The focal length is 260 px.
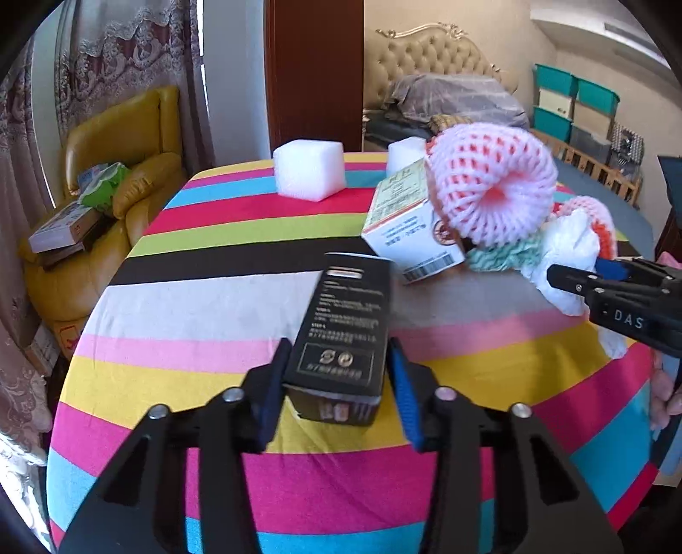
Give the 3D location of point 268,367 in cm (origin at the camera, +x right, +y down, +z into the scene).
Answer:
(-2.8, 3.4, 9.4)

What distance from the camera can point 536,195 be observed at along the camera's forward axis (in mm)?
125

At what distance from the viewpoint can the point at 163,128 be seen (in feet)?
3.204

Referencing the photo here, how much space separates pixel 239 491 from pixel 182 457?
3.3 centimetres

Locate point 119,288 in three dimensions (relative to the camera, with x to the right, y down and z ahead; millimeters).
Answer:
(-220, 9, 193)

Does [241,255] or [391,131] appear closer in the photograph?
[241,255]

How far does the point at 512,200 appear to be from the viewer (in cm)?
13.6

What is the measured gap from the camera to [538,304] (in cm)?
17.3

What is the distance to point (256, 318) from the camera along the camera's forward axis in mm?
170

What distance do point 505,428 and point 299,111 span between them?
0.738 m

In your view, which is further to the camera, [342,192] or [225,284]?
[342,192]

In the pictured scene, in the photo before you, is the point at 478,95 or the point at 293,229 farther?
the point at 478,95

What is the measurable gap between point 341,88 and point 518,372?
744mm

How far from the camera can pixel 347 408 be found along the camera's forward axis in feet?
0.319

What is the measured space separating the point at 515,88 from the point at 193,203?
3272mm

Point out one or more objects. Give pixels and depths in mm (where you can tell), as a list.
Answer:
- striped table (171, 306): 177 mm
- yellow armchair (128, 170)
- black carton (341, 337): 110 mm
- white printed box (409, 229): 153 mm

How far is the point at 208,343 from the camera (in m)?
0.155

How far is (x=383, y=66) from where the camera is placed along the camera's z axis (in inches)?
55.46
